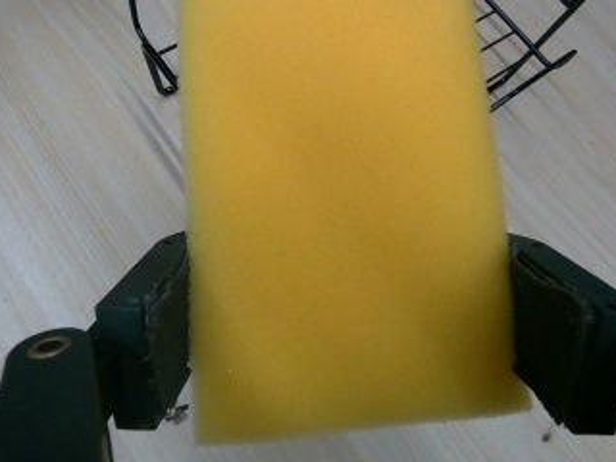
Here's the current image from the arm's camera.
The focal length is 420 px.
Input: Straight-line distance, the sponge near (339, 210) to the spot at pixel (609, 104)?
[A] 297 millimetres [B] 204 millimetres
Output: A
Input: Find the difference in distance from the camera, the spot at pixel (513, 170) versus the spot at pixel (35, 166).
[A] 65 millimetres [B] 38 millimetres
Output: B
Input: Which sits closer to the camera, the spot at pixel (199, 324) or the spot at pixel (609, 104), in this frame?
[A] the spot at pixel (609, 104) [B] the spot at pixel (199, 324)
Output: B
Input: How far are the spot at pixel (210, 437) and the spot at pixel (270, 432) from each other?
Output: 12 millimetres
Input: Can you tell how far the sponge near (339, 210) is from the camera?
[A] 310 millimetres [B] 45 millimetres [C] 163 millimetres [D] 86 millimetres
Output: D
Input: Estimate, in the real 3D scene, the distance from the spot at pixel (35, 166) to the spot at pixel (262, 74).
[A] 188 millimetres [B] 284 millimetres
Output: A
Input: How much distance separates the camera from the spot at pixel (210, 437)?
[A] 169 millimetres [B] 83 millimetres
Output: B
